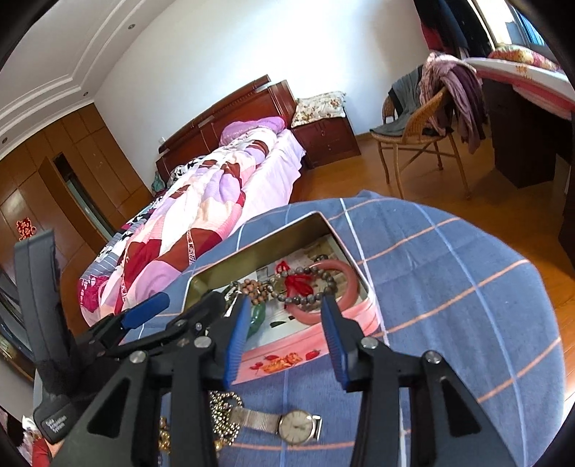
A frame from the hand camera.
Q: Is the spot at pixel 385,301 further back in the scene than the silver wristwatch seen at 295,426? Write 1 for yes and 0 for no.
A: 1
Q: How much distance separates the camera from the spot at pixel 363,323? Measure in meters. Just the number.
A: 0.153
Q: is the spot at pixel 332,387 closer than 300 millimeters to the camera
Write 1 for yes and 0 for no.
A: 1
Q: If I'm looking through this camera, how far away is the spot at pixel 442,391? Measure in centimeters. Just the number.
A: 4.3
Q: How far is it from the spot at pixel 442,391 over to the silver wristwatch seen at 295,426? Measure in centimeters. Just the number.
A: 13.0
